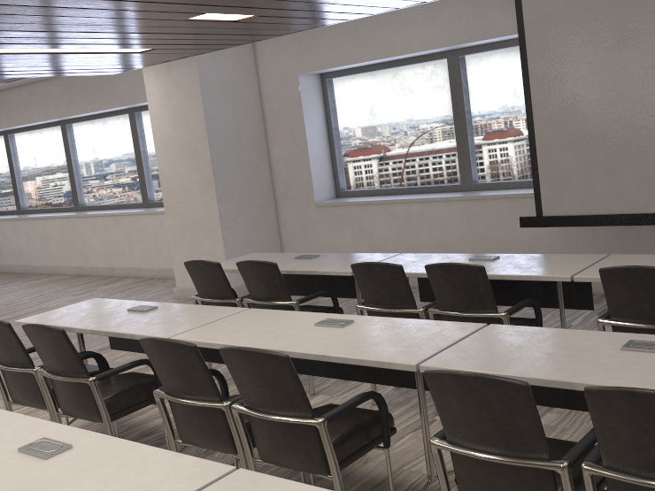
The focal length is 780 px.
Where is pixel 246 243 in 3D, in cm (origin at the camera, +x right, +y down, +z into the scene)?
(-89, -2, 879)

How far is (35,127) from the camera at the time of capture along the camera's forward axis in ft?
42.0

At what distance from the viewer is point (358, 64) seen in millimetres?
8059

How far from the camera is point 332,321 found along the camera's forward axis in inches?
152

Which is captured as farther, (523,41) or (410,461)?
(523,41)

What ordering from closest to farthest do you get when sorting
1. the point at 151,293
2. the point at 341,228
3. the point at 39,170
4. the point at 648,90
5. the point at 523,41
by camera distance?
1. the point at 648,90
2. the point at 523,41
3. the point at 341,228
4. the point at 151,293
5. the point at 39,170

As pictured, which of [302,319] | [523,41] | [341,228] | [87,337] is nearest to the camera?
[302,319]

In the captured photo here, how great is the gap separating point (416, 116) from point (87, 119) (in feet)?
19.2

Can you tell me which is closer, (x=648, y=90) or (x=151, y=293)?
(x=648, y=90)

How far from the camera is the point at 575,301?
4.76 metres

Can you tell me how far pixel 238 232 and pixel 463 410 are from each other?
6.40 metres

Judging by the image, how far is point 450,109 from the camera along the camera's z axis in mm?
7869

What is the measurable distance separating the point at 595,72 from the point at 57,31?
378cm

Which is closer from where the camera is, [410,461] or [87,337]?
[410,461]

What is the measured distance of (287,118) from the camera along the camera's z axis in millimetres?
8766

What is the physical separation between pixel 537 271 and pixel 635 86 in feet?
6.87

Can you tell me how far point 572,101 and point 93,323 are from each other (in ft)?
12.6

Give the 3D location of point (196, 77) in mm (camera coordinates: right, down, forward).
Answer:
(-1379, -1770, 8296)

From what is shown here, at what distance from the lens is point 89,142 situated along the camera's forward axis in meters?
12.0

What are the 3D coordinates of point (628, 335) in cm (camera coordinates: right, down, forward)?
(118, 35, 302)

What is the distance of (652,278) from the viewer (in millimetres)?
3479

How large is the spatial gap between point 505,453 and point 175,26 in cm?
347

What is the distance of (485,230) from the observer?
7.40 m
